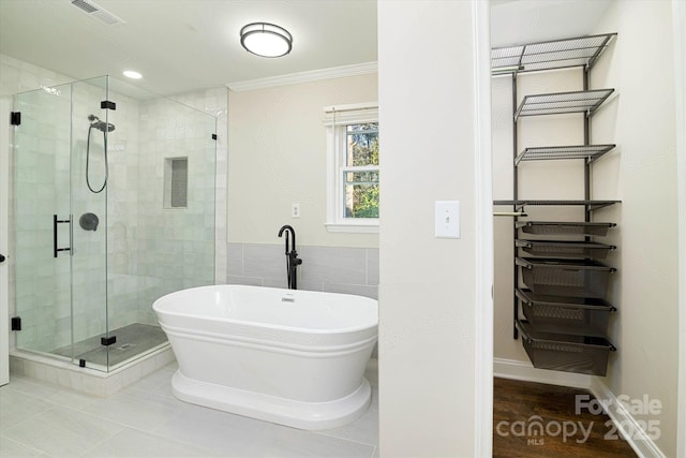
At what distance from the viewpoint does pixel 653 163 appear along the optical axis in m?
1.31

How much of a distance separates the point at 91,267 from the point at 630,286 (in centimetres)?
338

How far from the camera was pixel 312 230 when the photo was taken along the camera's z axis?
311 centimetres

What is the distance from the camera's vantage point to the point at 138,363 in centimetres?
258

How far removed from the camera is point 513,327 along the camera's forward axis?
156cm

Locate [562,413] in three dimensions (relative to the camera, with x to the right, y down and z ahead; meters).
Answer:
(0.97, 0.82, 1.52)

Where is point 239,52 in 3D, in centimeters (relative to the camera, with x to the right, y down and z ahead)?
(-82, -140, 269)

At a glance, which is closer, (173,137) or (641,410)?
(641,410)

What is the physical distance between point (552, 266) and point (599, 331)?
0.33 m

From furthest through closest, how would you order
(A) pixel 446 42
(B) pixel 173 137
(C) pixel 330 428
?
(B) pixel 173 137
(C) pixel 330 428
(A) pixel 446 42

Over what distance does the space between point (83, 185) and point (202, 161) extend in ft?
3.20

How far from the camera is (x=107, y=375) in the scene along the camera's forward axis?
2.33 m

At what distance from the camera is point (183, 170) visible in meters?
3.20

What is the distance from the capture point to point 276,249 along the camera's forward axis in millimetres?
3215

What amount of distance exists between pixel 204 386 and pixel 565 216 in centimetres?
232

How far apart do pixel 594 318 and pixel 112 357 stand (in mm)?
3021

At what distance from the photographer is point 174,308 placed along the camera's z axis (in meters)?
2.63

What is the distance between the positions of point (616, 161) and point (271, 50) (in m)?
2.18

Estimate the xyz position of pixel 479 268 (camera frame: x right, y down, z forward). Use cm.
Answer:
(46, 13, 114)

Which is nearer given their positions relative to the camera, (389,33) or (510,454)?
(389,33)

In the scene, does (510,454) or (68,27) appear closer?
(510,454)

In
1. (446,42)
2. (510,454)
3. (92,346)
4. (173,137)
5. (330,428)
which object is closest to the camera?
(446,42)

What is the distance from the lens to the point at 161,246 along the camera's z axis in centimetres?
311
